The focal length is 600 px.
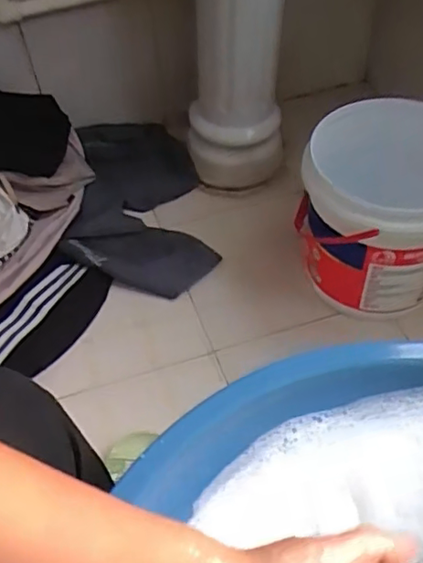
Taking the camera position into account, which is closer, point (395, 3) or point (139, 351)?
point (139, 351)

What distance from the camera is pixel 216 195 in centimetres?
117.9

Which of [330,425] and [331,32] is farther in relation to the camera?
[331,32]

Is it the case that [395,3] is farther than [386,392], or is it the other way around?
[395,3]

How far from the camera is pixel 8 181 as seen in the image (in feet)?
3.381

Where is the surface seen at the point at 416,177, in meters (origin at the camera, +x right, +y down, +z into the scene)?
(0.344, -0.175, 1.012)

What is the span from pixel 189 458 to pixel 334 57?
3.722 ft

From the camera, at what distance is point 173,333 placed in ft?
3.227

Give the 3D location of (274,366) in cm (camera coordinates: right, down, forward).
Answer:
(4.8, 6.5, 45.3)

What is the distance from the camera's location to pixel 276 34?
1.032 m

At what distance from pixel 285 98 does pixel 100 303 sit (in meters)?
0.677

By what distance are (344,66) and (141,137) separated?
488 mm

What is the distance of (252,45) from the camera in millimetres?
1027

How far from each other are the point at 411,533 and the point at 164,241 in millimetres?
751

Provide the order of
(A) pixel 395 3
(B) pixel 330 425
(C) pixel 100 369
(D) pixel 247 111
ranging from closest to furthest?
(B) pixel 330 425 → (C) pixel 100 369 → (D) pixel 247 111 → (A) pixel 395 3

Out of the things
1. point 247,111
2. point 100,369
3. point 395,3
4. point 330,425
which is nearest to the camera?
point 330,425

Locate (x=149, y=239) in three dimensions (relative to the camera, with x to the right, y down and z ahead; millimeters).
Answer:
(-113, -76, 1084)

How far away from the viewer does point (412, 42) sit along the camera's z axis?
51.70 inches

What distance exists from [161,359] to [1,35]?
65.1 centimetres

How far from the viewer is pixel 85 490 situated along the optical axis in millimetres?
318

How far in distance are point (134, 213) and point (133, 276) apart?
15.9 centimetres

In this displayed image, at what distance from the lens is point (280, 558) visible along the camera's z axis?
289 millimetres

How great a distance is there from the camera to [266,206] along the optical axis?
3.717ft
